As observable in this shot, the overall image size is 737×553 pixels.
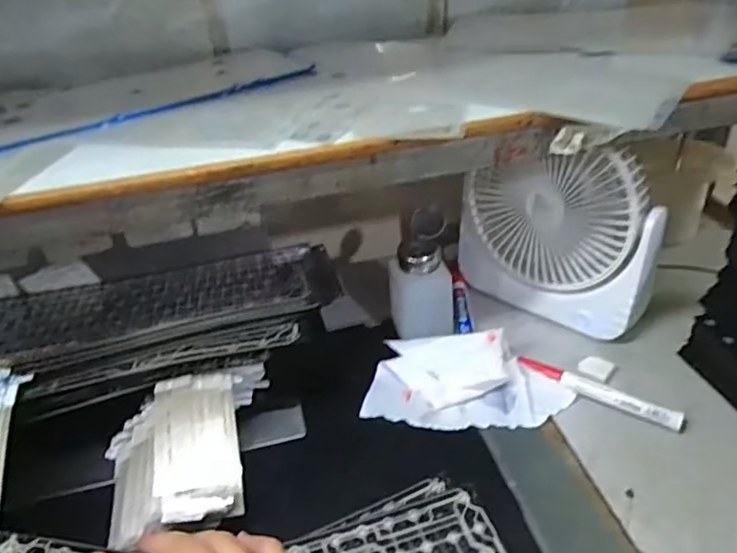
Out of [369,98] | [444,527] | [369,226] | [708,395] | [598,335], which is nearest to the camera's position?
[444,527]

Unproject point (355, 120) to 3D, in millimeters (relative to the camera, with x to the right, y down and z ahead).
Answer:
(-9, -109, 409)

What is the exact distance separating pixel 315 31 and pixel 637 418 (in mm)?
525

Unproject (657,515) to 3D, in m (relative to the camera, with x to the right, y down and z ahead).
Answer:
(0.207, 0.171, 0.418)

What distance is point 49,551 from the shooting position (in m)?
0.334

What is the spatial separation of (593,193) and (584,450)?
217 millimetres

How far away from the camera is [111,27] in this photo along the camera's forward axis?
0.585 meters

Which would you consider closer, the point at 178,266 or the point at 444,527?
the point at 444,527

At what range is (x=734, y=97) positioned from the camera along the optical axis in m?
0.423

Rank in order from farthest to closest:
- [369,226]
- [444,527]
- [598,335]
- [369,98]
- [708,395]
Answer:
1. [369,226]
2. [598,335]
3. [708,395]
4. [369,98]
5. [444,527]

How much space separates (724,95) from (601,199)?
0.120 m

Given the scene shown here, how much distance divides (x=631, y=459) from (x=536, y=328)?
168mm

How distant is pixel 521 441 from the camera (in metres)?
0.480

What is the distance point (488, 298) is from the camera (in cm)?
64.4

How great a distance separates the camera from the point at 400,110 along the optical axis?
0.422m

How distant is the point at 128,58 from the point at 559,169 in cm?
43.9

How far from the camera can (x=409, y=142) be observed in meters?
0.382

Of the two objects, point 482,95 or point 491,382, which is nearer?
point 482,95

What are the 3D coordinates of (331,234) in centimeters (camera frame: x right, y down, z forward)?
(-4.7, -5.4, 75.0)

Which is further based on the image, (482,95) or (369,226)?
(369,226)

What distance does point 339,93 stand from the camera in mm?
468

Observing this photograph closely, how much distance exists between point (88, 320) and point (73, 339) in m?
0.029

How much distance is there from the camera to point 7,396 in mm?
434
